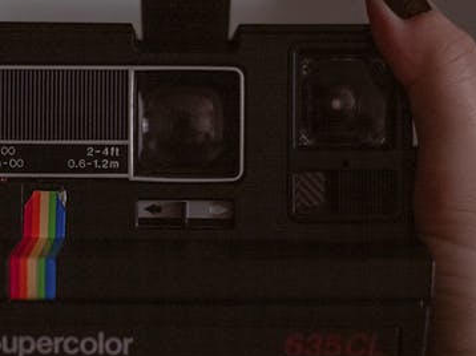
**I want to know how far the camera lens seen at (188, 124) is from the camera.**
It's about 26.3 cm away.

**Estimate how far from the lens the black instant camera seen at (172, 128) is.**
Somewhere near 26.3 cm.

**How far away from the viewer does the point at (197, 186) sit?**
That's 25.9 cm.

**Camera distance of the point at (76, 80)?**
Approximately 25.7 cm.

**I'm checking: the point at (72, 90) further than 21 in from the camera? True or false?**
False

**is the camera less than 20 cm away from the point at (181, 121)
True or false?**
False

